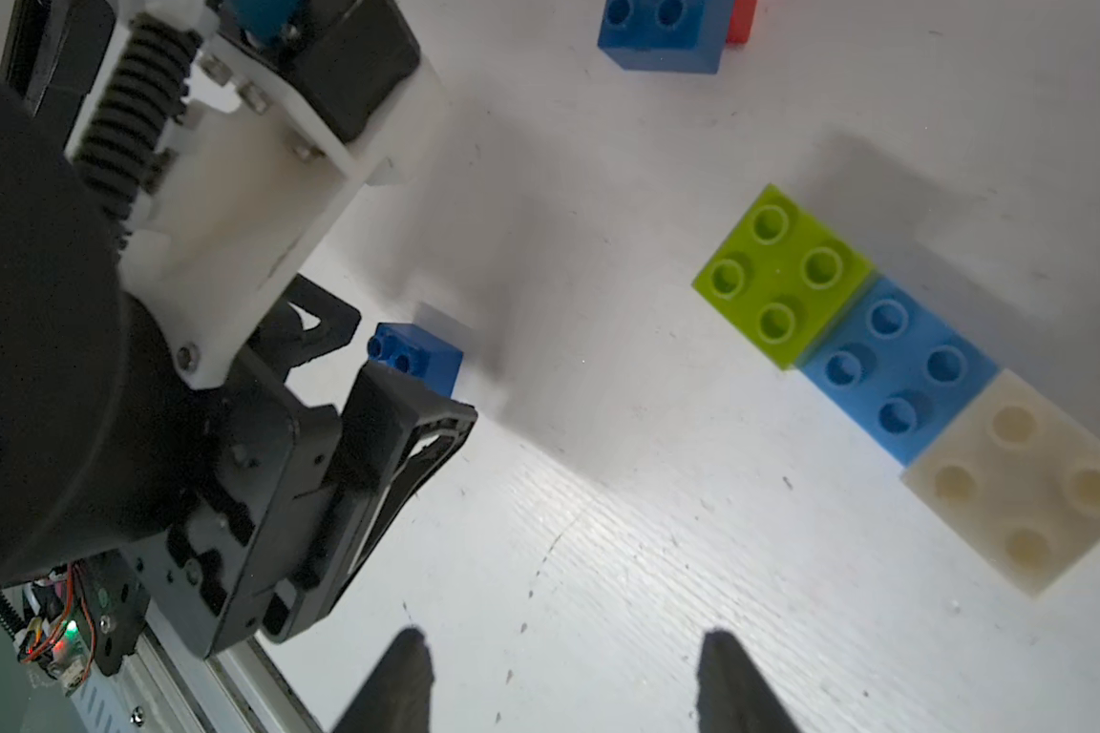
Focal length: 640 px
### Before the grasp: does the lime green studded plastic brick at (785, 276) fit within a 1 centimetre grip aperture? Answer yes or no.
No

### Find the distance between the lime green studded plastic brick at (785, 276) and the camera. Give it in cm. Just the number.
15.8

